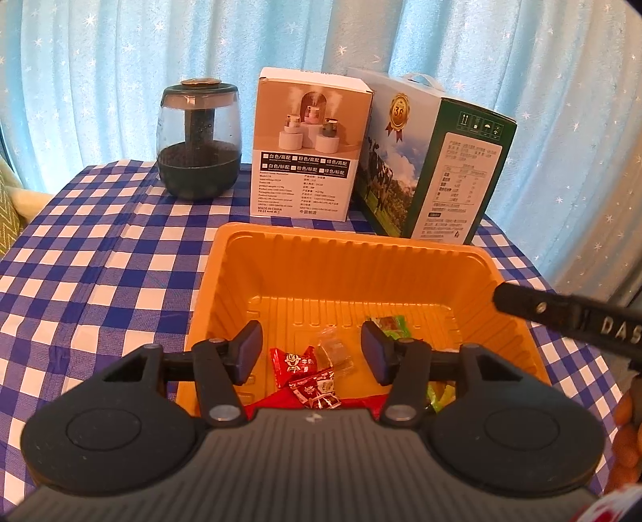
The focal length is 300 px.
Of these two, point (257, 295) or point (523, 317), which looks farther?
point (257, 295)

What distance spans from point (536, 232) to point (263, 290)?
79.6 centimetres

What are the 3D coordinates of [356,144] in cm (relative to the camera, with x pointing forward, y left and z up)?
(34.6, -5.2, 13.4)

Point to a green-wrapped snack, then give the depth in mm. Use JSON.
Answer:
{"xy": [391, 323], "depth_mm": 259}

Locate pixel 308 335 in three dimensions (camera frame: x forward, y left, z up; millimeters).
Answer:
(259, 4, -71)

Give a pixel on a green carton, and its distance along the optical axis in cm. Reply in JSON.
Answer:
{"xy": [433, 165], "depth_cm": 28.9}

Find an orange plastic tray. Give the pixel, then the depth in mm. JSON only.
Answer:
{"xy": [321, 235], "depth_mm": 259}

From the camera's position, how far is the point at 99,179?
0.420m

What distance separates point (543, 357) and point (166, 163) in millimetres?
547

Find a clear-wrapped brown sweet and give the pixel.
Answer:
[335, 349]

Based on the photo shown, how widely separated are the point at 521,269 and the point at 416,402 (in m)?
0.441

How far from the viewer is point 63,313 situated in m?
0.217

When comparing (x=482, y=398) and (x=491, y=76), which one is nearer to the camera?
(x=482, y=398)

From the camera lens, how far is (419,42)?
500 mm

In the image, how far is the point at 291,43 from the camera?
546 mm

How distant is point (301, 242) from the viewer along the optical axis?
0.843ft

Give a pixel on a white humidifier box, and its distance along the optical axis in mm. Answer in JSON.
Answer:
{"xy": [307, 145], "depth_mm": 342}

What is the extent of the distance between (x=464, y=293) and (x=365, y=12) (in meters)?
0.471

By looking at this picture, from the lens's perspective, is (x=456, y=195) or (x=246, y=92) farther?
(x=246, y=92)

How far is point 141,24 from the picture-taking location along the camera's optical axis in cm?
45.5

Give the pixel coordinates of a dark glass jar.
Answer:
(198, 141)

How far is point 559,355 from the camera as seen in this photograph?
0.267m

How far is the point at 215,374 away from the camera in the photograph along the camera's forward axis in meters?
0.076
